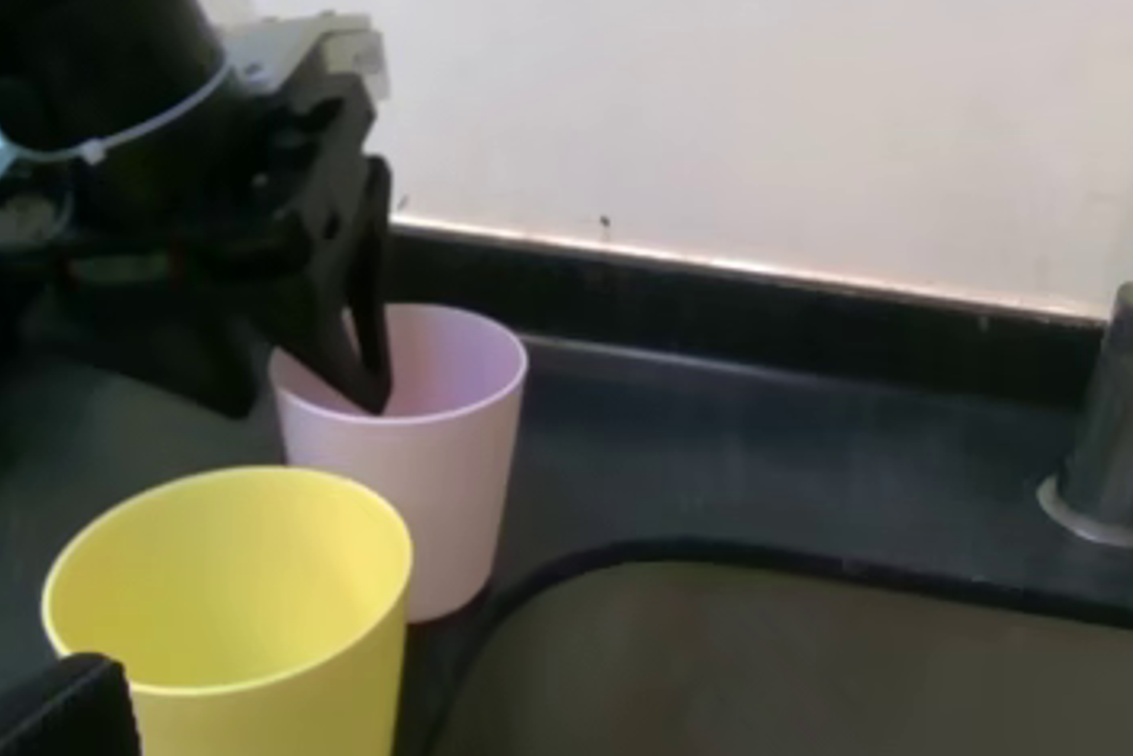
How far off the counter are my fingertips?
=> 17 cm.
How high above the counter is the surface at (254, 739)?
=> 7 cm.
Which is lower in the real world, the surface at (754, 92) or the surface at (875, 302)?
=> The surface at (875, 302).
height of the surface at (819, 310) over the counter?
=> 3 cm.
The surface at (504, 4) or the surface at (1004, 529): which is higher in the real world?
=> The surface at (504, 4).
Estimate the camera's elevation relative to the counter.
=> 24 cm.
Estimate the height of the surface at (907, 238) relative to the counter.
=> 7 cm.
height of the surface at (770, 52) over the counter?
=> 14 cm.
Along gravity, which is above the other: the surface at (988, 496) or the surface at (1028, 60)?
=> The surface at (1028, 60).
